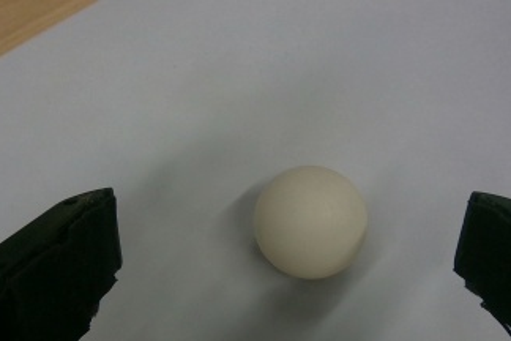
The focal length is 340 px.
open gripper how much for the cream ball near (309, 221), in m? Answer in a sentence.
The real width of the cream ball near (309, 221) is roughly 0.039 meters.

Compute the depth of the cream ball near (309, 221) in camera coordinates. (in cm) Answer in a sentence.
The range from the camera to the cream ball near (309, 221) is 10.9 centimeters.

